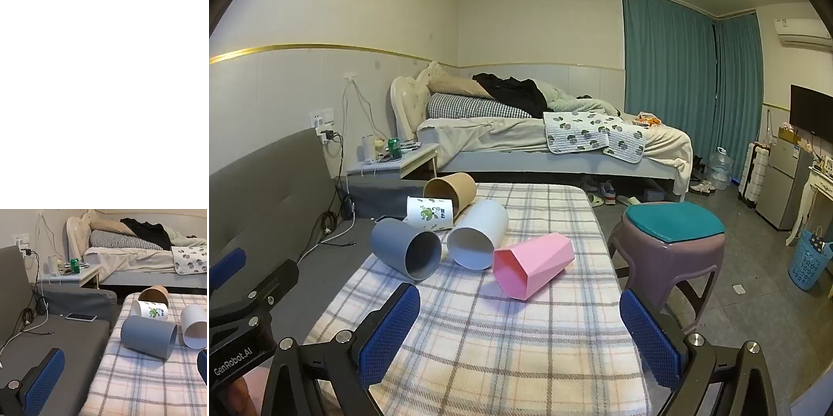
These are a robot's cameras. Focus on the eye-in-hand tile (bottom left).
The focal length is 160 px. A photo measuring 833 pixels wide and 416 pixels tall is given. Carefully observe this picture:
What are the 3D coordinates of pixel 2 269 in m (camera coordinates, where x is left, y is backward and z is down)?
(0.543, -0.726, -0.213)

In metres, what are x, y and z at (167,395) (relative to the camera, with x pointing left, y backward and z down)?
(-0.096, -0.221, 0.133)

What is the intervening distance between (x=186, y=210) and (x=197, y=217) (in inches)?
9.19

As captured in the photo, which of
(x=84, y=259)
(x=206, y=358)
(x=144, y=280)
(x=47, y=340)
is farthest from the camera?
(x=84, y=259)

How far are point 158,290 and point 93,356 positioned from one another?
368 millimetres

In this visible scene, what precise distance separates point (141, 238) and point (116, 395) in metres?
1.653

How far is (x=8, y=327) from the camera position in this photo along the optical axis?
736 millimetres

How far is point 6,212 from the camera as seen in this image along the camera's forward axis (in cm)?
75.6

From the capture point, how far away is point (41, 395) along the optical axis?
0.251 feet

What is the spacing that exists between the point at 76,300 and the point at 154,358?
68.3cm

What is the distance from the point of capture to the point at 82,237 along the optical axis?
63.45 inches

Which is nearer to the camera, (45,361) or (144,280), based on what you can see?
(45,361)

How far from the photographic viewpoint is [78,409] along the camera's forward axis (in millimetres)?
426

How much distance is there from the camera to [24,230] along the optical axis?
0.962 metres

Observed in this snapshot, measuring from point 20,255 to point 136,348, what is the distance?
0.882 meters

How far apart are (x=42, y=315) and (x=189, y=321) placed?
0.862m

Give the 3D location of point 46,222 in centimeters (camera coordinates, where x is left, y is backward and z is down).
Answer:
(51.5, -117.9, -74.3)

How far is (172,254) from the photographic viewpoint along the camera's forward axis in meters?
1.378

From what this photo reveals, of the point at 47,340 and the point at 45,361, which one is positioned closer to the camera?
the point at 45,361

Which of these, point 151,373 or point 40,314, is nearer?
point 151,373

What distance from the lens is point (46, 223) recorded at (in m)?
1.185

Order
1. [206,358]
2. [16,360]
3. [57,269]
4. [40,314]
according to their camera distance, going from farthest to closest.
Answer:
[57,269]
[40,314]
[16,360]
[206,358]

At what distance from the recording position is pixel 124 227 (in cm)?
164.6
